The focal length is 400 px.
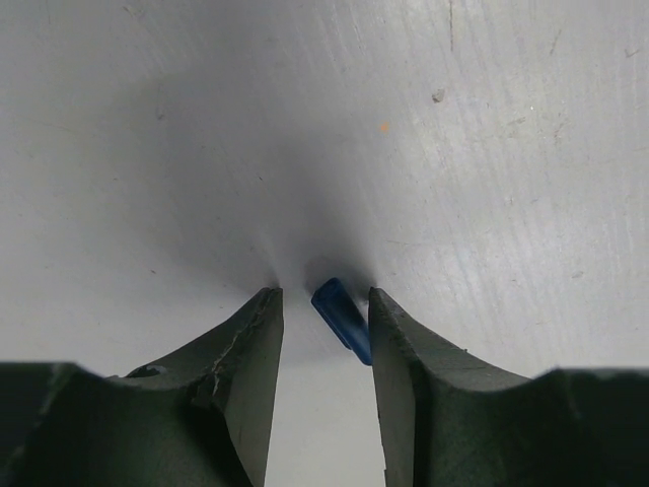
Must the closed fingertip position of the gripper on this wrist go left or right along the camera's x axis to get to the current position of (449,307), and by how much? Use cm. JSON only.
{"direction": "right", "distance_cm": 4.9}

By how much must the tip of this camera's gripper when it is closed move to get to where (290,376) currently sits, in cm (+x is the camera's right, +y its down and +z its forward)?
(-1.6, 4.0, 3.0)

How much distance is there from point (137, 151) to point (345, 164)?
2.48 inches

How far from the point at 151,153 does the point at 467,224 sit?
4.11 inches

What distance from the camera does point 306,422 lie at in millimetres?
199

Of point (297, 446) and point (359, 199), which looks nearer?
point (359, 199)

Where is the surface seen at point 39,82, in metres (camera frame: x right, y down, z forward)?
(-0.078, -0.045, 0.108)

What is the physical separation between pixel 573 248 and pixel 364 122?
0.294 feet

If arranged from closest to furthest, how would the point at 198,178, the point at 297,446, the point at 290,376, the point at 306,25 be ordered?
the point at 306,25
the point at 198,178
the point at 290,376
the point at 297,446

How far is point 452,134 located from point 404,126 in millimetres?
15

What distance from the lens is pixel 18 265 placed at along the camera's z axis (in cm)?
14.2

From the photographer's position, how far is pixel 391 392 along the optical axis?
93 millimetres

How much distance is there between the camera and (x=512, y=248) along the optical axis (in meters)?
0.141

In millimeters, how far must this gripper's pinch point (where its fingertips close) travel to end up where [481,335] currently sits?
70

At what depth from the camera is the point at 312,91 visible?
110 millimetres

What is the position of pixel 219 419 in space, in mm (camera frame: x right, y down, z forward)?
(-17, 28, 65)

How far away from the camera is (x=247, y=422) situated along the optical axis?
0.086 metres

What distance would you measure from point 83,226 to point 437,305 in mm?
131

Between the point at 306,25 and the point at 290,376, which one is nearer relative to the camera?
the point at 306,25

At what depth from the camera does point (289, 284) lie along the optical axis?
149 mm

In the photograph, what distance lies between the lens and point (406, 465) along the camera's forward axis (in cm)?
7.7

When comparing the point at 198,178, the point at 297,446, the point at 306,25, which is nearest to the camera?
the point at 306,25

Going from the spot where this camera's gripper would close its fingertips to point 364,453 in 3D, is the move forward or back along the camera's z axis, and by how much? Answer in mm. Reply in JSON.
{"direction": "forward", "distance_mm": 67}

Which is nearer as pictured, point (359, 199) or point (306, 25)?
point (306, 25)

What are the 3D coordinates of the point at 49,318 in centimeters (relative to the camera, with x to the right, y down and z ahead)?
(-11.0, 2.8, 15.7)

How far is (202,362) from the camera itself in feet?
0.255

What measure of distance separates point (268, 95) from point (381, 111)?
0.032 meters
